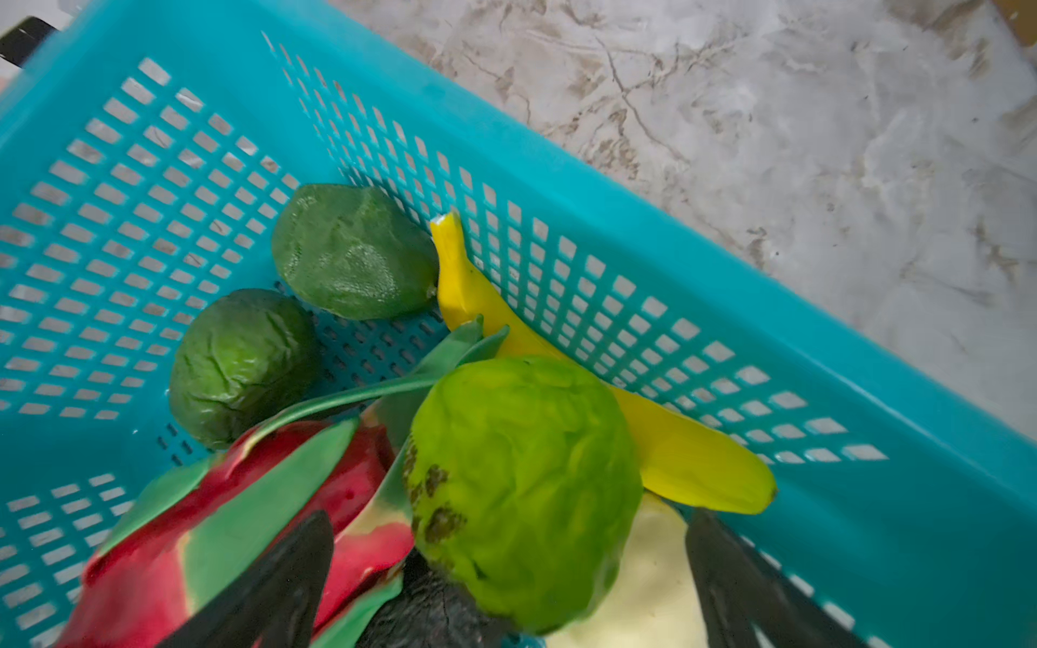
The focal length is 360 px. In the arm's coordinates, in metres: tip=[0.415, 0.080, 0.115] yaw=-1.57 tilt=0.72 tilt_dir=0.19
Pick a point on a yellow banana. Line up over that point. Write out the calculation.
Yellow banana: at (697, 468)
Where the gripper would land: (506, 527)
Offset right in the image ~ 0.060 m
Offset up in the image ~ 0.010 m
Image right, in the arm's axes = (cos(yaw), sin(yaw)) = (cos(-1.57), sin(-1.57)) = (0.001, -1.000)
Image up, in the arm's axes = (-sin(yaw), cos(yaw)) = (1.000, 0.001)
Move = offset right * image right + offset up * image up = 0.060 * (0.001, -1.000) + 0.010 * (1.000, 0.001) = (0.010, -0.060) m
Target = tip + move = (0.415, 0.080) + (0.010, -0.060) = (0.425, 0.020) m
Distance to move = sqrt(0.010**2 + (-0.060)**2) = 0.061 m
Lined up before moving (within 0.02 m)? 0.061 >= 0.02, so no
